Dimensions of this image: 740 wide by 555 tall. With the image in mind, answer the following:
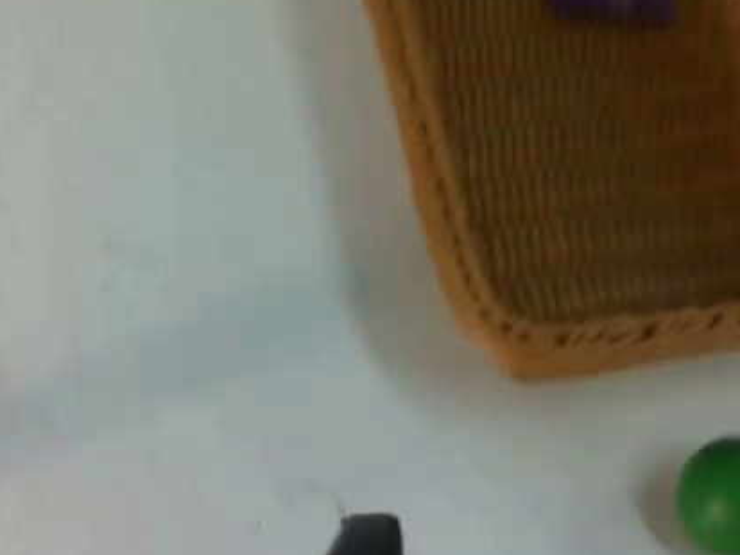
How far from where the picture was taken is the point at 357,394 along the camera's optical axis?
41.9 cm

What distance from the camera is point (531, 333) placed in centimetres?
36.3

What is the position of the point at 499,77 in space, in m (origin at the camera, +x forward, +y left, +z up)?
(0.486, -0.057, 0.089)

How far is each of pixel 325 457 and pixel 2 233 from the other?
0.511ft

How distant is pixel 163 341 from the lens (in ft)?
1.392

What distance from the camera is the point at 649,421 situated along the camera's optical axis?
0.422 metres

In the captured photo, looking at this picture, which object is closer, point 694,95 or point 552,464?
point 552,464

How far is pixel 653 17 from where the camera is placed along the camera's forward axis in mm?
505

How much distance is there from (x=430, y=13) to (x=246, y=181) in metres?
0.119

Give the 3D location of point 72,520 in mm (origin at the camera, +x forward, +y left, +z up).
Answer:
(390, 103, -84)

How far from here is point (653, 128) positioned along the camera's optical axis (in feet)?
1.577

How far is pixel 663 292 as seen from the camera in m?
0.443

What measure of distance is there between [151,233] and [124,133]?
50 mm

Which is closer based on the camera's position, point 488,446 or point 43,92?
point 488,446

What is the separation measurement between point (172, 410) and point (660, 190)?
0.728 feet

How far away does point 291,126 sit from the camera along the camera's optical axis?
47.6 centimetres

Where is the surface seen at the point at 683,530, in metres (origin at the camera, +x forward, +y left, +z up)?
(0.401, -0.116, -0.094)

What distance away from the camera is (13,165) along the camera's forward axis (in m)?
0.457

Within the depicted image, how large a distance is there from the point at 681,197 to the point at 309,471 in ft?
0.648

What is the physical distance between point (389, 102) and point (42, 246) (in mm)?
158

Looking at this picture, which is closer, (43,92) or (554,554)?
(554,554)
